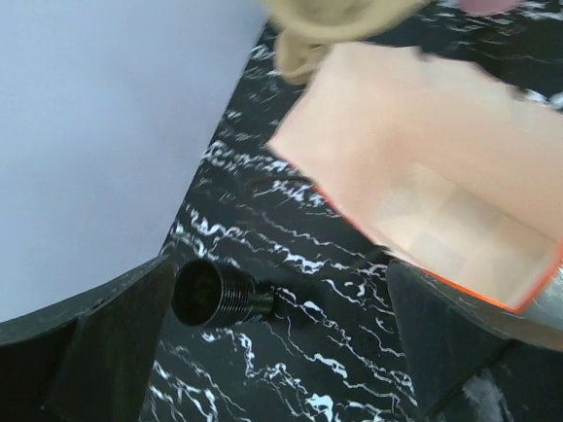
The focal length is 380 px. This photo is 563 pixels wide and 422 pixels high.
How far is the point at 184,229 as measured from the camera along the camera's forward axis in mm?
716

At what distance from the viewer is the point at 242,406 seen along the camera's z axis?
55.9 cm

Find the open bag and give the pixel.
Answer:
(439,176)

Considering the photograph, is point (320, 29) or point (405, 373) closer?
point (320, 29)

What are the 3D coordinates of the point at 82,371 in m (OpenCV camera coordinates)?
(-0.044, 0.036, 0.083)

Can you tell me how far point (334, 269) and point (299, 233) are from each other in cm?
8.2

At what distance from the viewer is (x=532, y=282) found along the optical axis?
202 millimetres

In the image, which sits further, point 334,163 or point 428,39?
point 428,39

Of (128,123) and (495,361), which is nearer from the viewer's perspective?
(495,361)

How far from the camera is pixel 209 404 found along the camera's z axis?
0.588 meters

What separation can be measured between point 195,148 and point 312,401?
482mm

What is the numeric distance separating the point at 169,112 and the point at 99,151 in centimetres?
13.7

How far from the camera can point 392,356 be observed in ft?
1.553

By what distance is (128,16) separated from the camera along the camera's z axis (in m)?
0.552

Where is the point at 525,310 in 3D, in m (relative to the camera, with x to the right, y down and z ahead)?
(0.273, 0.112, 0.416)

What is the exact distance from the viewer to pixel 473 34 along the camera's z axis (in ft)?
1.743

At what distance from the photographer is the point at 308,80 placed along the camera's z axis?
598 mm

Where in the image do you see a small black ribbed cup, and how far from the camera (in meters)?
(210, 293), 0.544 meters

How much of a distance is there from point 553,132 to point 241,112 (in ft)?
1.895
